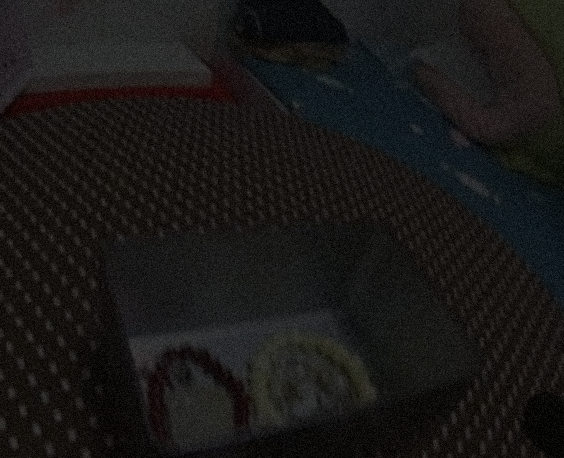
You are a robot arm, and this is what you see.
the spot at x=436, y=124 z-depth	1.476m.
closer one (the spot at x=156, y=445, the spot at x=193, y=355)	The spot at x=156, y=445.
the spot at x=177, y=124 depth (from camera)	0.438m.
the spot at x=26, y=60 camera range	1.218m.
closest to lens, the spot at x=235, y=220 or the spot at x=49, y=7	The spot at x=235, y=220.
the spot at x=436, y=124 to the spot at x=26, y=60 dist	1.169m.
